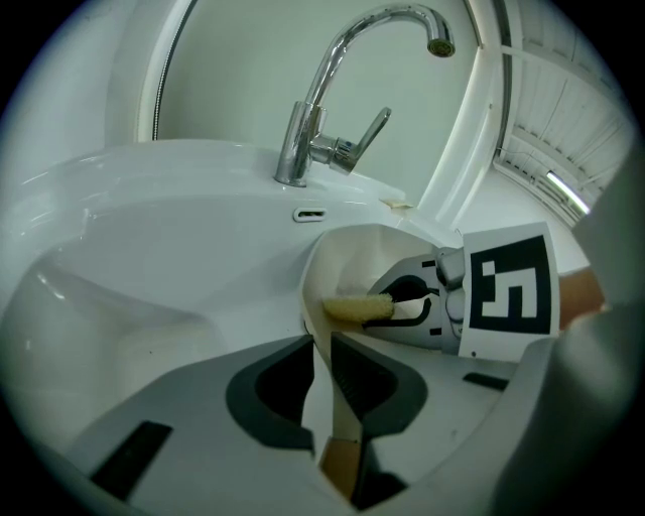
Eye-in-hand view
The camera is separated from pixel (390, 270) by 17.8 centimetres.
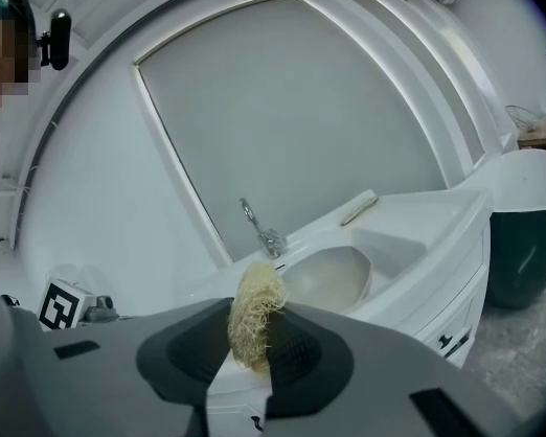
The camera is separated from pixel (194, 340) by 5.6 centimetres.
